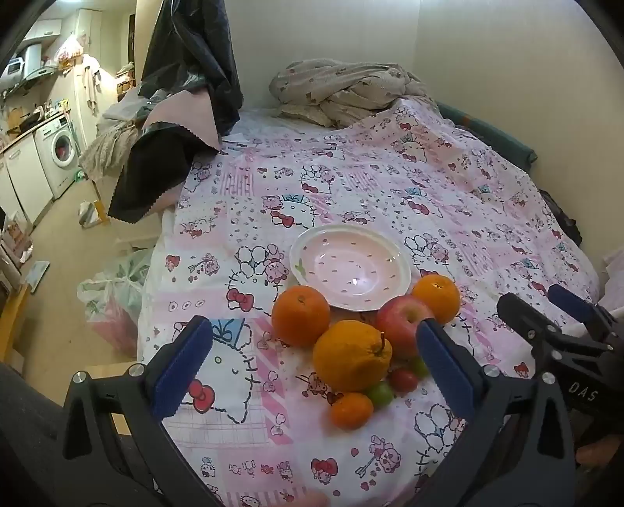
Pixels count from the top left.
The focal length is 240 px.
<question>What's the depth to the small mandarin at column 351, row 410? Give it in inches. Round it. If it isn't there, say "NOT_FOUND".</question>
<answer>8 inches.</answer>
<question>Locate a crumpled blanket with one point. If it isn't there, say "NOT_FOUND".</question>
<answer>column 343, row 90</answer>
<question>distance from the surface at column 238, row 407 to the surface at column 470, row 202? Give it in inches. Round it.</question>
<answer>30 inches.</answer>
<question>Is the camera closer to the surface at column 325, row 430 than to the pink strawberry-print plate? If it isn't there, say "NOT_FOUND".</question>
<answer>Yes.</answer>
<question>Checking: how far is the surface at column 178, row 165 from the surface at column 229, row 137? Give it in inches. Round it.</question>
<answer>16 inches.</answer>
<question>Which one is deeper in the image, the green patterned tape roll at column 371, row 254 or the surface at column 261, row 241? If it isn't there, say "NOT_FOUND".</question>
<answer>NOT_FOUND</answer>
